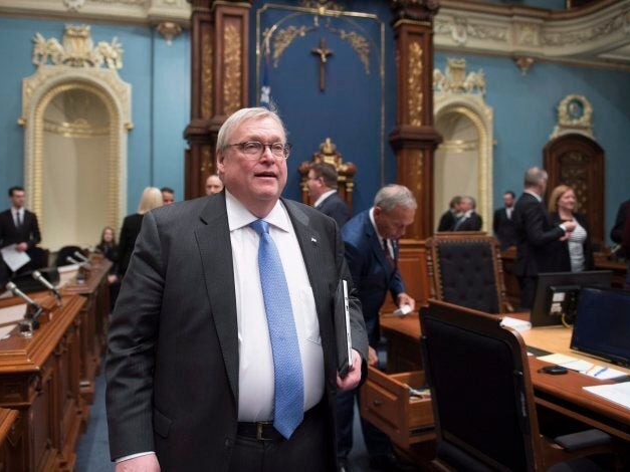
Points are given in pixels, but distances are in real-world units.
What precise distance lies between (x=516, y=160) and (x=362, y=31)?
20.2ft

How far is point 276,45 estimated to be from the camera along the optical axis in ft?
16.5

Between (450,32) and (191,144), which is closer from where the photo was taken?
(191,144)

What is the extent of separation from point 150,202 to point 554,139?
8445 mm

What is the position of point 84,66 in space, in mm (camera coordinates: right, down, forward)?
(-3260, -2399, 8557)

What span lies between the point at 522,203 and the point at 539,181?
0.65 feet

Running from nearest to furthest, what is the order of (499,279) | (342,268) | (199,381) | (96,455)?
(199,381), (342,268), (96,455), (499,279)

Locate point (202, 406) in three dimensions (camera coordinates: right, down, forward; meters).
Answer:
(-0.26, 0.40, 1.41)

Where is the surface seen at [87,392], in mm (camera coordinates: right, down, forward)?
(-1516, 1043, 4032)

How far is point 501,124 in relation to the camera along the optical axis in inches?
414

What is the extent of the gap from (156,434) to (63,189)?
849 cm

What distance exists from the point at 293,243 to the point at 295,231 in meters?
0.04

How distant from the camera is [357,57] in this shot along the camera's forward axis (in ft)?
17.3

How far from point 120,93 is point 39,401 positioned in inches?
278

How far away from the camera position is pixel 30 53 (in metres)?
8.38

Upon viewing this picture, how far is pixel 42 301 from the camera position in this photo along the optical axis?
114 inches

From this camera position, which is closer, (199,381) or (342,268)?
(199,381)

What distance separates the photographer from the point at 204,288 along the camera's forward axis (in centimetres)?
144

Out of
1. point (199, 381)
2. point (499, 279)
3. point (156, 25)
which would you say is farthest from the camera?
point (156, 25)

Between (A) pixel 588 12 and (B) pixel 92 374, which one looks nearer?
(B) pixel 92 374

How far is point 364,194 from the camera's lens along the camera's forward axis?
5.34 metres

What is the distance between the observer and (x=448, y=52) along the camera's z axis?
10.1 metres

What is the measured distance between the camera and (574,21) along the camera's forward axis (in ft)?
33.5
